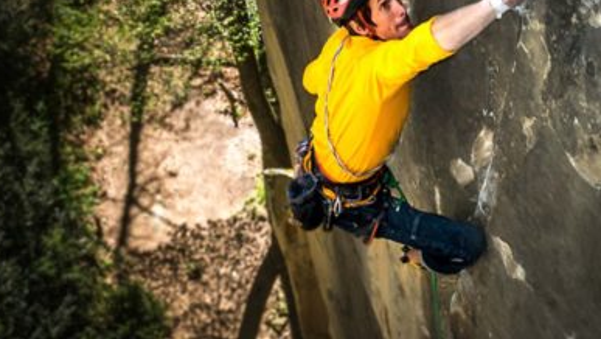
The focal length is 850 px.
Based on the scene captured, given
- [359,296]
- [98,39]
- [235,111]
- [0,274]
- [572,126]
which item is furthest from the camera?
[98,39]

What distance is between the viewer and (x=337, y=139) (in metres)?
3.52

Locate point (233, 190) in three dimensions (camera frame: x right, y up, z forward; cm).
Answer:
(-100, -31, 1279)

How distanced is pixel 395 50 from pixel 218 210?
985cm

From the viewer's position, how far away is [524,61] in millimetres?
2759

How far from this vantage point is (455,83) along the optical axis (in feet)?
10.7

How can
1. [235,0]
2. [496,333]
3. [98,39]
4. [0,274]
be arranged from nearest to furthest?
1. [496,333]
2. [235,0]
3. [0,274]
4. [98,39]

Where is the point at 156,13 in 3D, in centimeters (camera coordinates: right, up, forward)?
(-127, 138, 752)

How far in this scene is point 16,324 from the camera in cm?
968

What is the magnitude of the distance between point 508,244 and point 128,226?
10256mm

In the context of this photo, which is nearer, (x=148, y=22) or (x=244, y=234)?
(x=148, y=22)

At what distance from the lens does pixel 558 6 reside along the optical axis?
2512 millimetres

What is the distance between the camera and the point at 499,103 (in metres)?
2.99

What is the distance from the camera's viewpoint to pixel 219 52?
834cm

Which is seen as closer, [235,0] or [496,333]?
[496,333]

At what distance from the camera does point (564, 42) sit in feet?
8.26

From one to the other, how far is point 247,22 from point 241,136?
6.04 m

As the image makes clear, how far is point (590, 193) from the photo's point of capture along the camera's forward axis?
2.56 metres

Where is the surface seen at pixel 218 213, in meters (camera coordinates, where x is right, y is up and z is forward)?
(-1.21, -0.65, 12.61)

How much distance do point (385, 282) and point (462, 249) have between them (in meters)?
1.51

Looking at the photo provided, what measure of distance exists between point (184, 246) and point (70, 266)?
7.21 ft

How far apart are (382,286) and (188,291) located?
7.60m

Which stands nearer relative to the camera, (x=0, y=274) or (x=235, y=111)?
(x=235, y=111)
